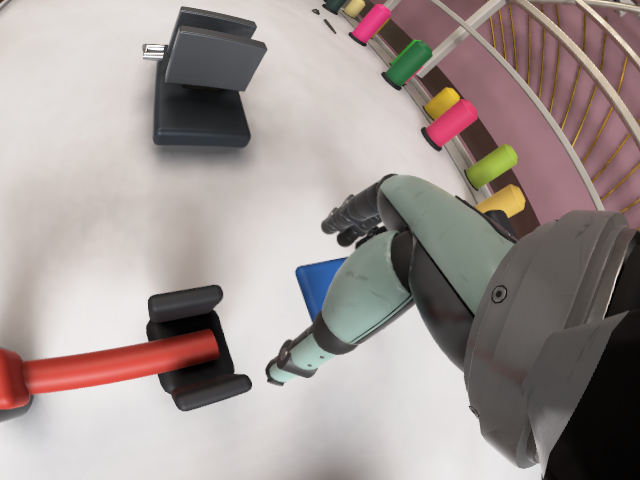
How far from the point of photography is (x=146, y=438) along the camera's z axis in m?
0.18

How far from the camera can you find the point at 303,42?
0.73m

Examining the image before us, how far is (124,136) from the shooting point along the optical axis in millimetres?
291

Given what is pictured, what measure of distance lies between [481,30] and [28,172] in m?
2.33

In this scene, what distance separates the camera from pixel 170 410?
205 mm

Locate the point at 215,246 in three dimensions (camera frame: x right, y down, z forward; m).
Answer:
(-0.124, 0.008, 0.311)

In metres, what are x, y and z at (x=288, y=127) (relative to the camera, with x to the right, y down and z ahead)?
(-0.059, -0.210, 0.483)

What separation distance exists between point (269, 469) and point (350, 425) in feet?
0.40

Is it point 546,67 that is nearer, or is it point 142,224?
point 142,224

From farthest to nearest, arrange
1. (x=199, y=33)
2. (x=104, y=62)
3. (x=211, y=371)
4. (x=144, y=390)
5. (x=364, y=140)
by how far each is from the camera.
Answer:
(x=364, y=140)
(x=104, y=62)
(x=199, y=33)
(x=144, y=390)
(x=211, y=371)

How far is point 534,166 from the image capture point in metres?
1.28

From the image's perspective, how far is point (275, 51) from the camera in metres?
0.60

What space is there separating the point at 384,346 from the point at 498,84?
1.86 m

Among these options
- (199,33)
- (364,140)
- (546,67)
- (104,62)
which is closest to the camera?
(199,33)

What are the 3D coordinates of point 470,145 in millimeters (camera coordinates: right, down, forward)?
(1456, -914, 2289)

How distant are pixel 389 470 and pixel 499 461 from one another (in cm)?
42.6

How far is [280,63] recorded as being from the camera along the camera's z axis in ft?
1.92

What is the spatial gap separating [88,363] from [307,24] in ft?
3.90

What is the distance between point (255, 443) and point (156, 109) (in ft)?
1.37

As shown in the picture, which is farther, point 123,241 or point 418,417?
point 418,417

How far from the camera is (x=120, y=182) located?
269 mm

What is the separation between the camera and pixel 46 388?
8.9cm

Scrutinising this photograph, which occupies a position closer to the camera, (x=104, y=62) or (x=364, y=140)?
(x=104, y=62)
